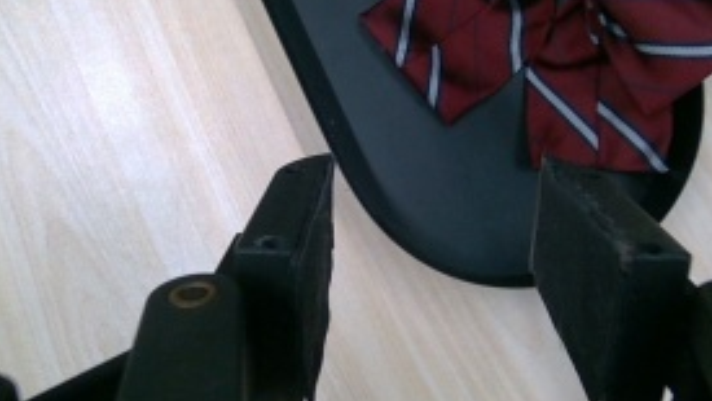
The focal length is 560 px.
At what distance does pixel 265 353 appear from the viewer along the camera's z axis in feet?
0.253

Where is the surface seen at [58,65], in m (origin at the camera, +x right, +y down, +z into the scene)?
(-0.134, -0.061, 0.254)

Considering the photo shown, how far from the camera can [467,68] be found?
244 millimetres

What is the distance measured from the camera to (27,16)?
25.4 cm

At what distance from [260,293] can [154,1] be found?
0.733 feet

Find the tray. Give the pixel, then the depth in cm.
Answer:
[376,42], 24.8 cm

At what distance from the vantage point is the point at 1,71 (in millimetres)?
254

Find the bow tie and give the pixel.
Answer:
(570,42)

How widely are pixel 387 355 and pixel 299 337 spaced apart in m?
0.185

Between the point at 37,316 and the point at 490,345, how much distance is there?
19.8cm

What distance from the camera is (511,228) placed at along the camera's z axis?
0.251 m

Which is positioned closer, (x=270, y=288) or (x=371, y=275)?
(x=270, y=288)

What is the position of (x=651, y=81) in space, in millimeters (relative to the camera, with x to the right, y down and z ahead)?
(118, -47, 216)

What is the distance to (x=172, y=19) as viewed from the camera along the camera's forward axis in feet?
0.837

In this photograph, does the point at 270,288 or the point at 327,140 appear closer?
the point at 270,288

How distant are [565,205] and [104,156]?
0.727 ft

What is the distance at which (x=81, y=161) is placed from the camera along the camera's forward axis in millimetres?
254

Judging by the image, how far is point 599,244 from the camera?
75mm

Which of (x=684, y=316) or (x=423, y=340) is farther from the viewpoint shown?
(x=423, y=340)
